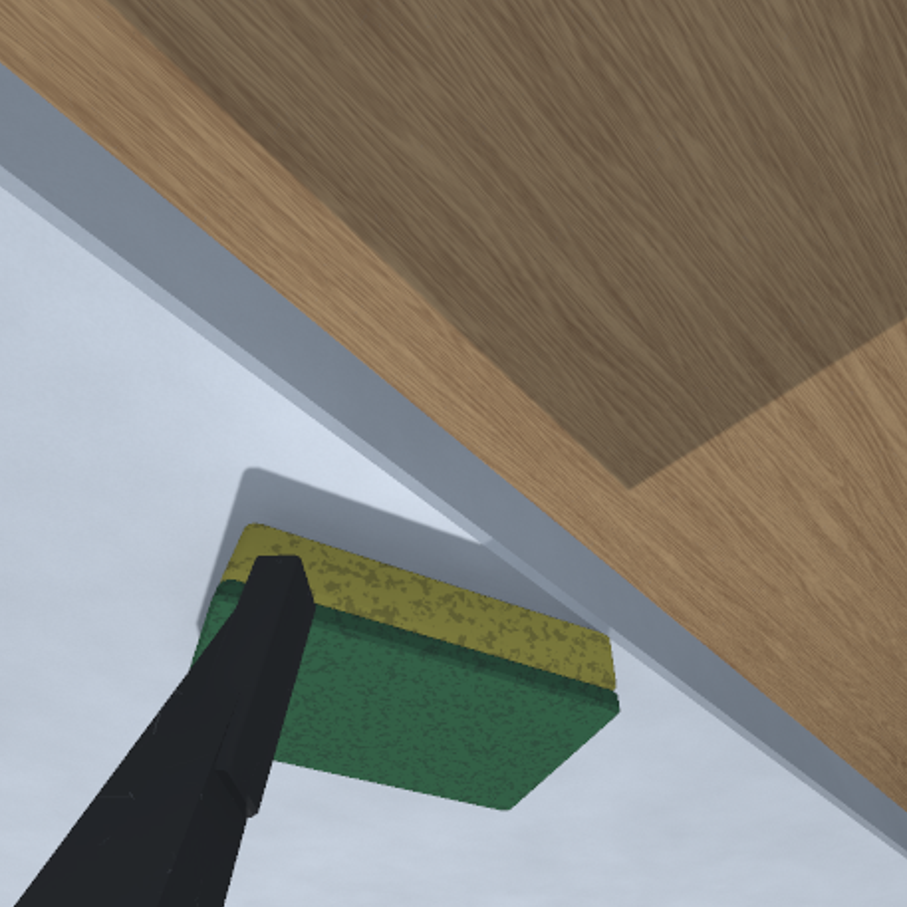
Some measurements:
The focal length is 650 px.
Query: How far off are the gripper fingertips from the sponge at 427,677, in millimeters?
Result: 68
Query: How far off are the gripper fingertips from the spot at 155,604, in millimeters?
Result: 135
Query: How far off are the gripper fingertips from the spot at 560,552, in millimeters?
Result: 77
